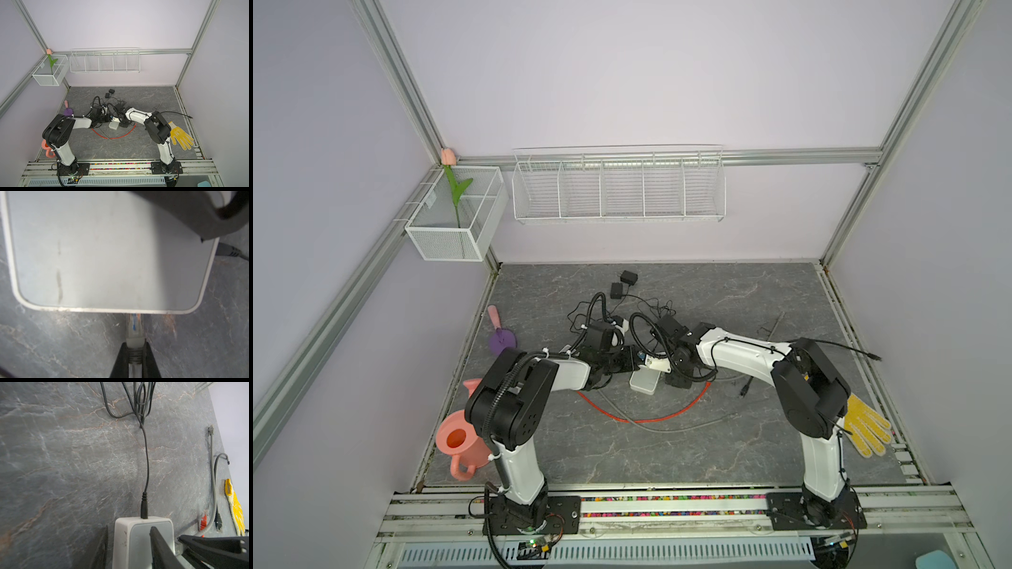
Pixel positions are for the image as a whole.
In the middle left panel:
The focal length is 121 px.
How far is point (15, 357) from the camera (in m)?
0.090
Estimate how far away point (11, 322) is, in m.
0.083
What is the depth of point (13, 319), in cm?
8.3
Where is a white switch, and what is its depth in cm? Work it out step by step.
Pixel: (99, 250)
Edges: (4, 240), (216, 247)
Apparent size = √((216 - 4)² + (247 - 240)²) = 212 px
True size ≈ 10.2 cm
Depth = focal length · true size / apparent size = 121 · 10.2 / 212 = 5.8 cm
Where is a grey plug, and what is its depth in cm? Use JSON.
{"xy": [134, 325], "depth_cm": 8.2}
